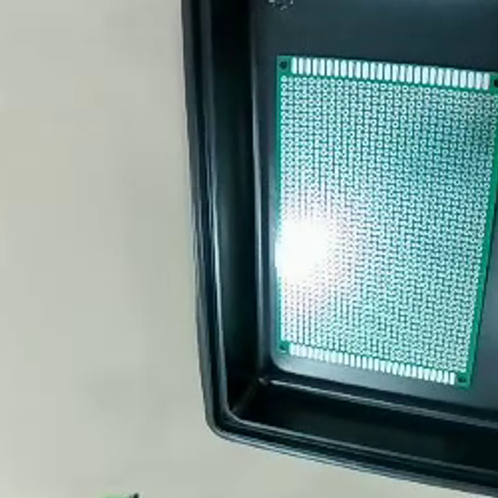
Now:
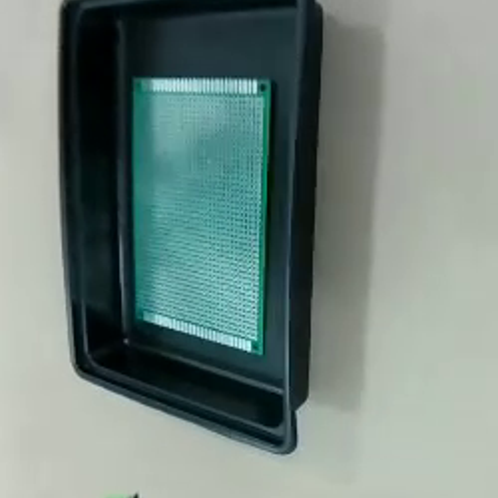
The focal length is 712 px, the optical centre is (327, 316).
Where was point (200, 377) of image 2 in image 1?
[387, 417]
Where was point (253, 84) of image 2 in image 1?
[480, 77]
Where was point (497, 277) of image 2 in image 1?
out of view
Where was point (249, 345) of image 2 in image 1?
[453, 378]
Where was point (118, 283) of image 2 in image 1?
[253, 312]
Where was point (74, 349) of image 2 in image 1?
[212, 403]
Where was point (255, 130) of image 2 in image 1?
[483, 133]
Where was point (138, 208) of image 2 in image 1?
[283, 221]
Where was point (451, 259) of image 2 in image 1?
out of view
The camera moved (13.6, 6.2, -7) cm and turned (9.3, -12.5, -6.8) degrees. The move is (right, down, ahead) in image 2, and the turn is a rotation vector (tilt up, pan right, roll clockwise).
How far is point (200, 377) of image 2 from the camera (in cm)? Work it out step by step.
Match in image 1: (387, 417)
Lens distortion: small
Corrected for the turn = (387, 417) rotated by (-9.3, 12.5, 6.8) degrees = (534, 563)
Disparity in x = 534 − 200 = 334 px
Pixels from centre = 534 − 327 = 207 px
Depth = (focal length × move right − pixels from centre × move ahead) ÷ disparity = (712 × 13.6 − 207 × (-7)) ÷ 334 = (9683.2 − (-1449)) ÷ 334 = 11132.2 ÷ 334 = 33.3 cm
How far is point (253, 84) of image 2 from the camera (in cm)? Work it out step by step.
Match in image 1: (480, 77)
Lens distortion: too large to triangulate
Estimated depth ≈ 28.4 cm
